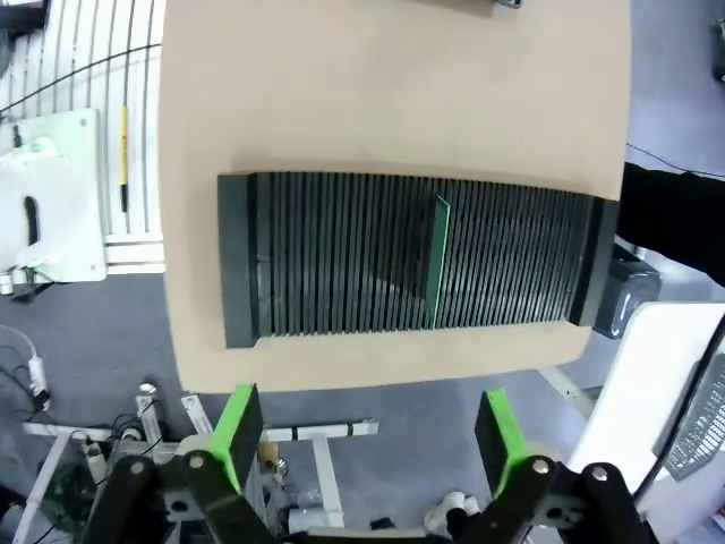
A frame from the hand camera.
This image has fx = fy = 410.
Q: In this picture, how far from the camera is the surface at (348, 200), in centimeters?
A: 40.8 cm
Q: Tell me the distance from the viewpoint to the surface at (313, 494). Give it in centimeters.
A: 176.9 cm
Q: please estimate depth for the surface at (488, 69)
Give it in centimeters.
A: 40.5 cm
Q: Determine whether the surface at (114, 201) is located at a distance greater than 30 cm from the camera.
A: yes
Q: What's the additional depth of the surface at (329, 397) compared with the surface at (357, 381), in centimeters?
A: 108.7 cm
